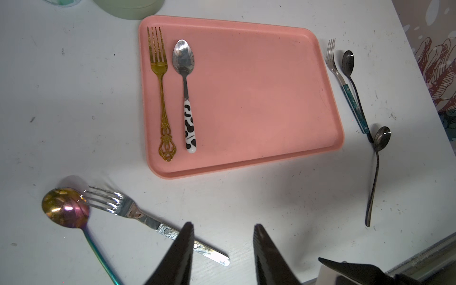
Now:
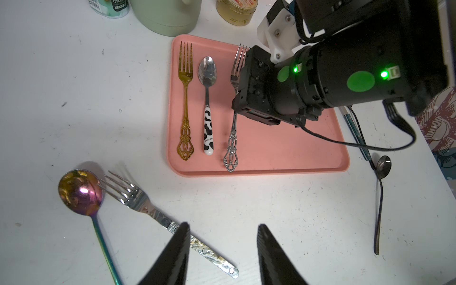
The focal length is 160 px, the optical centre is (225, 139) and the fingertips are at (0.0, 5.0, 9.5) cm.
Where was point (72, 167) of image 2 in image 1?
[54, 184]
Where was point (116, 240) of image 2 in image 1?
[110, 246]
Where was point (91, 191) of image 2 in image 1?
[76, 207]
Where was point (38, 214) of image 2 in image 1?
[30, 232]
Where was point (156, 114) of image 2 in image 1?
[132, 116]
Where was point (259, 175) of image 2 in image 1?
[246, 167]
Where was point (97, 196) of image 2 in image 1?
[83, 211]
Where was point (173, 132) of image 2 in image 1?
[152, 133]
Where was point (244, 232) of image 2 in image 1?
[234, 223]
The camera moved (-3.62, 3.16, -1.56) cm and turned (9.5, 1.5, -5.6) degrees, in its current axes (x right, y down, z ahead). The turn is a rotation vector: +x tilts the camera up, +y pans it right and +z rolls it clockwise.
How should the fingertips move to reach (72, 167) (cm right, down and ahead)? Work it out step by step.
Same point in image 1: (54, 184)
Lens distortion: small
With the camera's turn undone = (54, 184) rotated by (-9.5, -1.5, 5.6) degrees = (30, 197)
Parallax in x = 30 − 72 = -42 px
Pixels from centre = 30 − 225 = -195 px
Depth = (focal length × move right − pixels from centre × move ahead) ÷ parallax = (160 × (-3.62) − (-195) × (-1.56)) ÷ (-42) = (-579.2 − 304.2) ÷ (-42) = -883.4 ÷ (-42) = 21.0 cm
Right of the camera ≈ -20.1 cm
Down from the camera ≈ 3.5 cm
From the fingertips = (right, down, depth) − fingertips = (-20.1, 3.5, 21.0) − (0.0, 5.0, 9.5) = (-20.1, -1.5, 11.5) cm
Between the fingers? no
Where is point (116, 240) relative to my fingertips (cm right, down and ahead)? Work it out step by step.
Same point in image 1: (110, 246)
Lens distortion: small
With the camera's turn undone = (110, 246) rotated by (-9.5, -1.5, 5.6) degrees = (74, 278)
Parallax in x = 74 − 116 = -42 px
Pixels from centre = 74 − 225 = -151 px
Depth = (focal length × move right − pixels from centre × move ahead) ÷ parallax = (160 × (-3.62) − (-151) × (-1.56)) ÷ (-42) = (-579.2 − 235.56) ÷ (-42) = -814.76 ÷ (-42) = 19.4 cm
Right of the camera ≈ -13.2 cm
Down from the camera ≈ 11.5 cm
From the fingertips = (right, down, depth) − fingertips = (-13.2, 11.5, 19.4) − (0.0, 5.0, 9.5) = (-13.2, 6.5, 9.9) cm
Between the fingers? no
